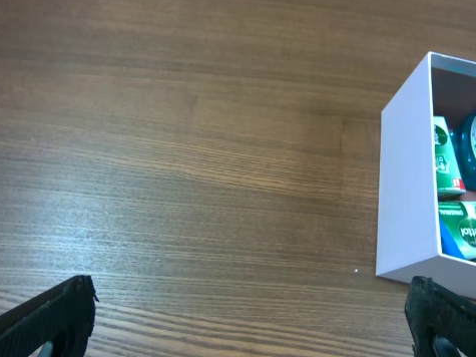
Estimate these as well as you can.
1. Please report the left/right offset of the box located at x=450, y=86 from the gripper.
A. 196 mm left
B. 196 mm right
B
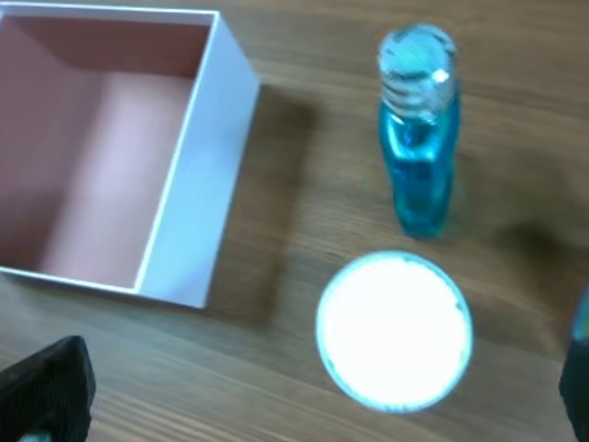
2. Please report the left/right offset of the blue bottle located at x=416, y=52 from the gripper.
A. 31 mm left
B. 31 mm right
B
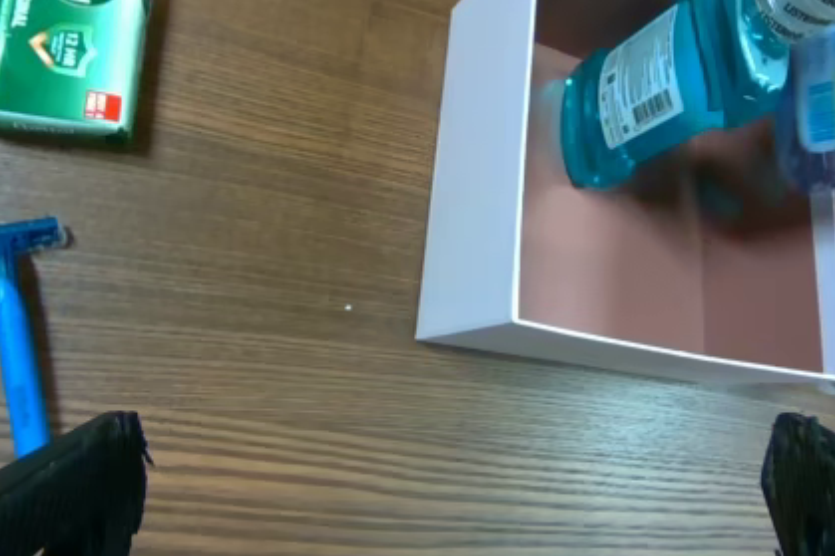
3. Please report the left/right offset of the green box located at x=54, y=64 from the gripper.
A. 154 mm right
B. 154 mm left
B
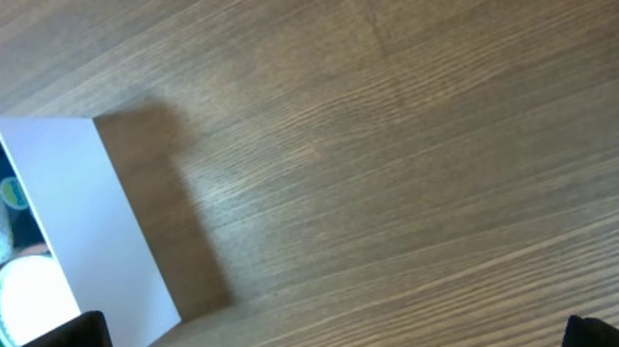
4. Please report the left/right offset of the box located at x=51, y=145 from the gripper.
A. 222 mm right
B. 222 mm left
B
